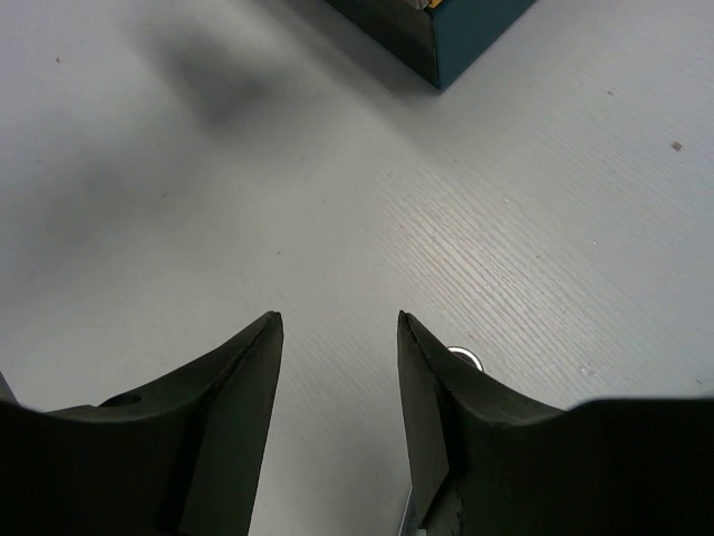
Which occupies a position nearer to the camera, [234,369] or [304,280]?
[234,369]

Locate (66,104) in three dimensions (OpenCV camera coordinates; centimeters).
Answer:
(-27.3, -16.0, 40.5)

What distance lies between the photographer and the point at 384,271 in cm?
30.8

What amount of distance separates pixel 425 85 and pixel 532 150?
0.307ft

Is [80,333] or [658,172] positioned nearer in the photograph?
[658,172]

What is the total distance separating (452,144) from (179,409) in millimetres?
288

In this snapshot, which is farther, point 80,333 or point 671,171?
point 80,333

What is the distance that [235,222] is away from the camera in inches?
13.44

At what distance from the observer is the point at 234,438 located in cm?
9.3

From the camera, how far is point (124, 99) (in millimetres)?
390

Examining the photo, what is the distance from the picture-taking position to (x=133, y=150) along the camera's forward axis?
377 millimetres

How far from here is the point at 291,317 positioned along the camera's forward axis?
1.038 ft

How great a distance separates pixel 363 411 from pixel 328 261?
0.11 m

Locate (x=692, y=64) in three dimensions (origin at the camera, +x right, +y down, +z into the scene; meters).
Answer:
(0.224, -0.141, 0.289)

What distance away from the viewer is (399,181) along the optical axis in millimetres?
318

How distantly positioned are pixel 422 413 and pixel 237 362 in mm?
43

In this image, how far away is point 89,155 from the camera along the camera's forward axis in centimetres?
38.7

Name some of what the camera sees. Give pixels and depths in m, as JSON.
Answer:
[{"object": "table", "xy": [336, 324], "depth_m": 0.308}]
